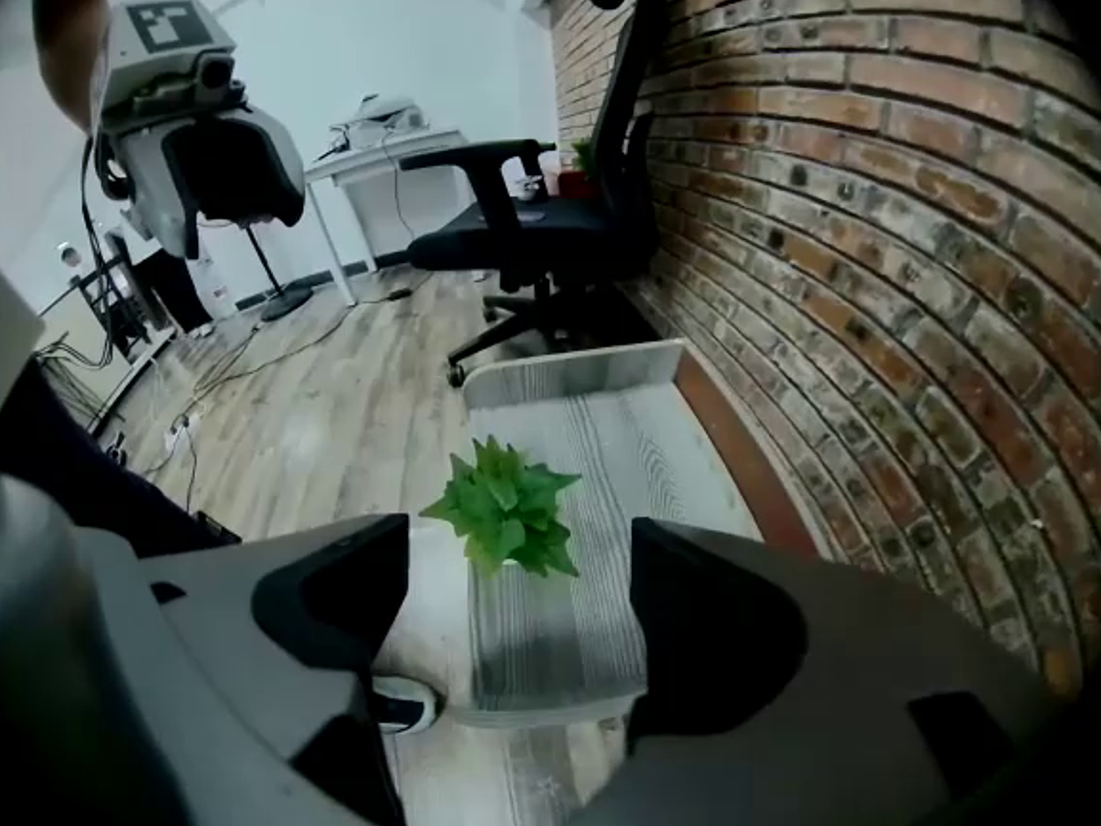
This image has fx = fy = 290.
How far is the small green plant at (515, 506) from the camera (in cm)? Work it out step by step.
Physical span ≈ 8.8 cm
Opposite edges: (485, 577), (535, 463)
Span in pixels = √((535 − 485)² + (577 − 463)²) = 124 px
Depth = focal length × physical span ÷ span in pixels = 290 × 8.8 ÷ 124 = 20.6 cm
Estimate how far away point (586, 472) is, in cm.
29.4
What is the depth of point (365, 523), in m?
0.072
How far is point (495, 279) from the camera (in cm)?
150.1
